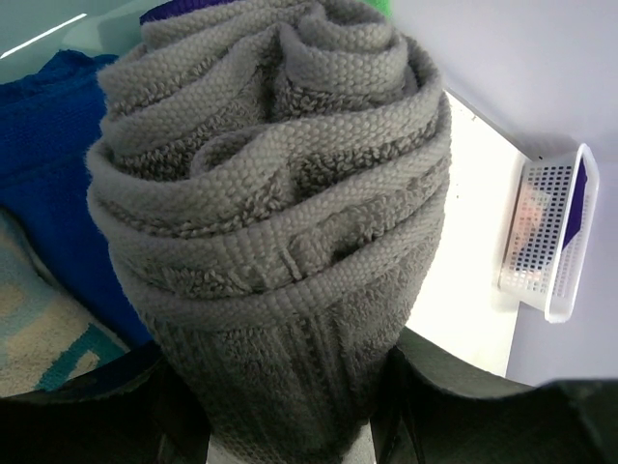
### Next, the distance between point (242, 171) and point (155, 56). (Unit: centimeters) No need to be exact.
Approximately 3 centimeters.

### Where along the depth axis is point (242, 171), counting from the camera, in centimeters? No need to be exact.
Approximately 6 centimeters.

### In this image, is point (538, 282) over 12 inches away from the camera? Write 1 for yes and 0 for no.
1

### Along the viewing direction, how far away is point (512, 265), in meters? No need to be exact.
Approximately 0.77 meters.

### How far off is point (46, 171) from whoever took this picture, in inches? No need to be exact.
Approximately 6 inches.

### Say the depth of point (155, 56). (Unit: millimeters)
Approximately 67 millimeters.

